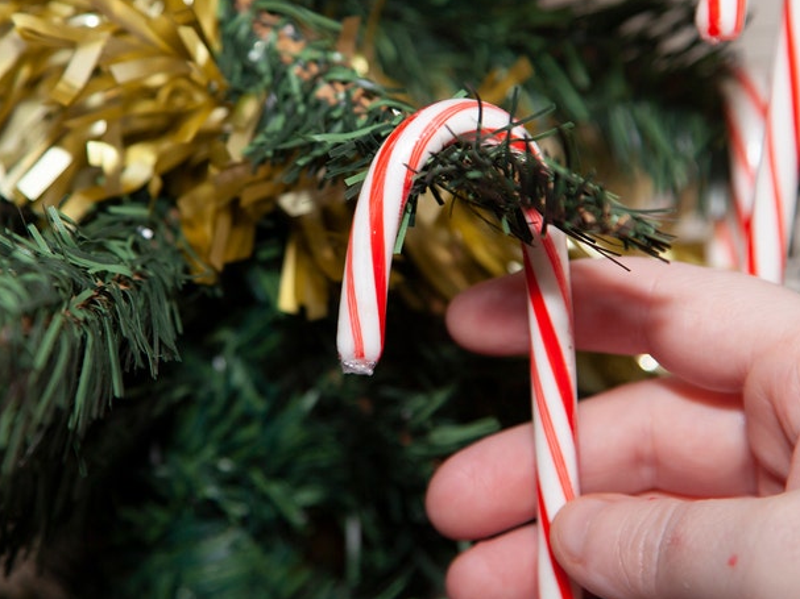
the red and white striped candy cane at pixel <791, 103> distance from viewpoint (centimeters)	33.1
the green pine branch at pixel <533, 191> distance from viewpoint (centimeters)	25.5
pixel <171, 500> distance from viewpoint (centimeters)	35.7
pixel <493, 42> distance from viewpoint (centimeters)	38.2
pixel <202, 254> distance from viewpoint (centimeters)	31.1
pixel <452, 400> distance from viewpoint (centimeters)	36.4
